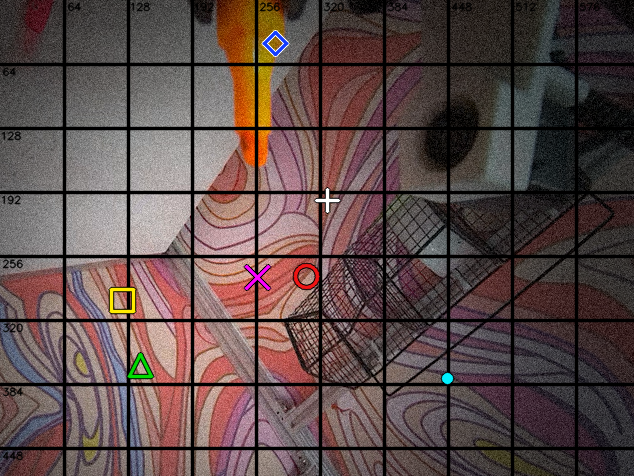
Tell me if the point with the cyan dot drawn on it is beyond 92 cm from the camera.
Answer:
No.
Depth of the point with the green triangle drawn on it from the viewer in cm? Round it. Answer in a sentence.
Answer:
From the viewpoint of this photo, the point with the green triangle drawn on it is 61 cm away.
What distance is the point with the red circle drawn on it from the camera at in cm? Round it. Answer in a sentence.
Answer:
The distance between the camera and the point with the red circle drawn on it comes out to 71 cm.
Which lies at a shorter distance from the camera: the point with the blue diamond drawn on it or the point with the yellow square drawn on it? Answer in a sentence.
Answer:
Depth-wise, of the point with the blue diamond drawn on it and the point with the yellow square drawn on it, the nearer is the point with the blue diamond drawn on it.
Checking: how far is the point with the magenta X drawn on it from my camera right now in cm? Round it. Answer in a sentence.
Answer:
The point with the magenta X drawn on it has a depth from the camera of 75 cm.
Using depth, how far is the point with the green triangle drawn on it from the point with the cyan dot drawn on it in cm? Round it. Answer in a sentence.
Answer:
The actual distance between the point with the green triangle drawn on it and the point with the cyan dot drawn on it is close to 45 cm.
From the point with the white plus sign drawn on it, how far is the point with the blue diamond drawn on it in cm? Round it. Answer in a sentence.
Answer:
A string stretched from the point with the white plus sign drawn on it to the point with the blue diamond drawn on it would measure 59 cm.
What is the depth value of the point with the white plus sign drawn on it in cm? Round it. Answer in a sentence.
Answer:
Seen from the camera, the point with the white plus sign drawn on it lies at a depth of 69 cm.
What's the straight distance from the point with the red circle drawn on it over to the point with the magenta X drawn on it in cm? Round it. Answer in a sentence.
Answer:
The point with the red circle drawn on it and the point with the magenta X drawn on it are 10 cm apart.
